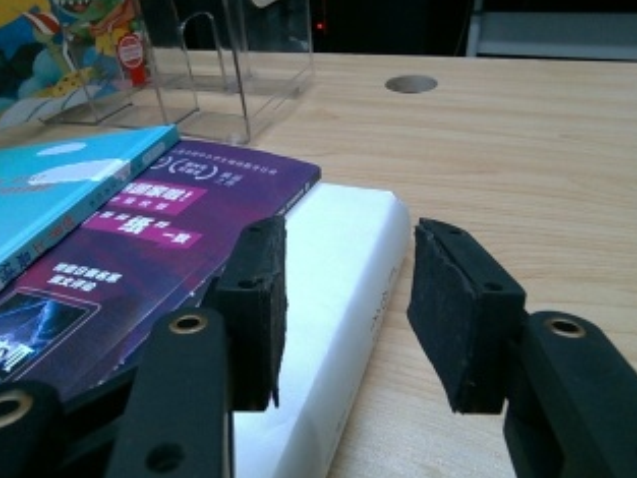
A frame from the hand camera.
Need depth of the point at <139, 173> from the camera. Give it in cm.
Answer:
23.4 cm
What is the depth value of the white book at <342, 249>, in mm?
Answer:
184 mm
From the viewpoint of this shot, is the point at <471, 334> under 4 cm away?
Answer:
no
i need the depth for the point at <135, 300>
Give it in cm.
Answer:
16.0 cm
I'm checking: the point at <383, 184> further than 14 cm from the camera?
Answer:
yes
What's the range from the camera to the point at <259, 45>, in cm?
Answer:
33.6 cm
